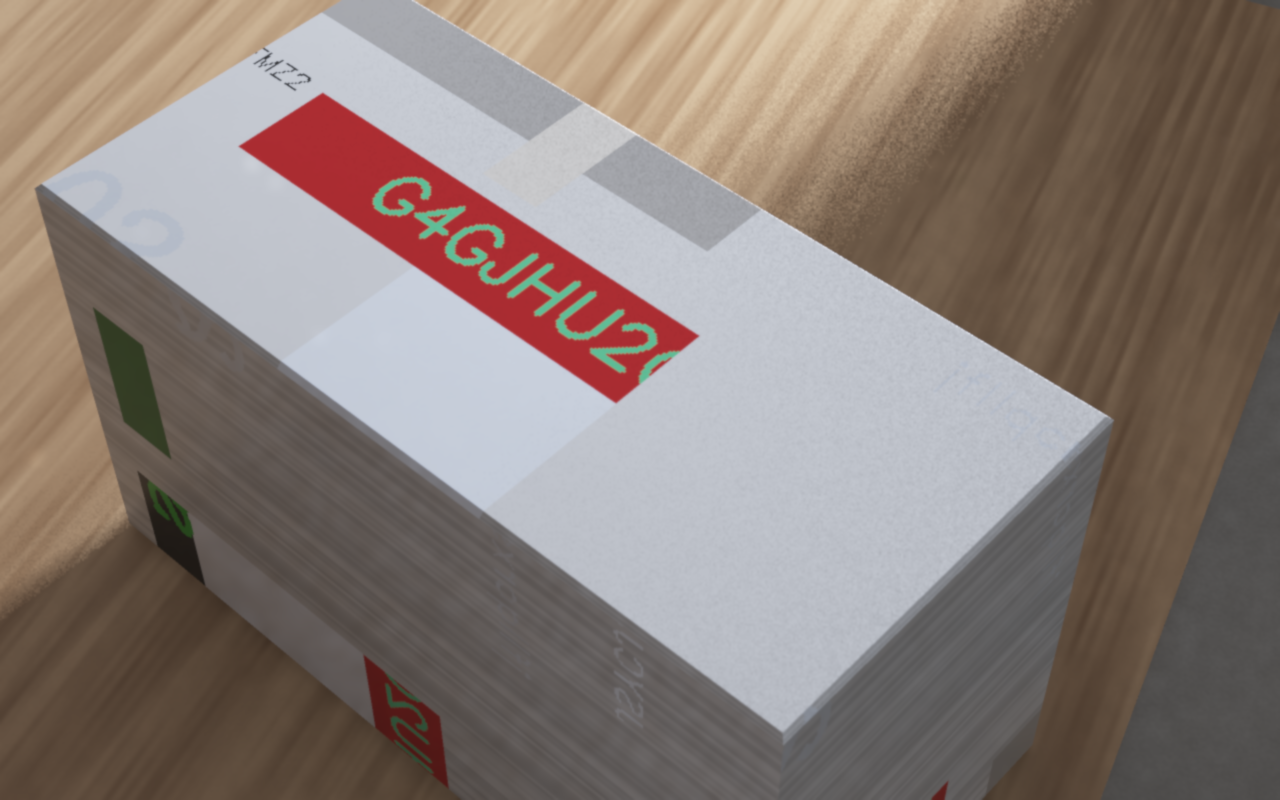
Which is closest to the camera between the spot at (320, 775) and the box located at (564, 437)?
The box located at (564, 437) is the nearer one.

camera to the spot at (852, 515) longer than camera to the spot at (559, 10)?
No

Tell me: the spot at (329, 467) or the spot at (1132, 623), which is nearer the camera?
The closer one is the spot at (329, 467).

Depth of the spot at (171, 217) from the viewer (inches)?
About 11.1 in.

Find the depth of the spot at (376, 183). I need it in inches.
I'd estimate 11.3 in.

What distance is there between the spot at (171, 217) and the box located at (564, 437) (inches)?
Around 2.6 in.

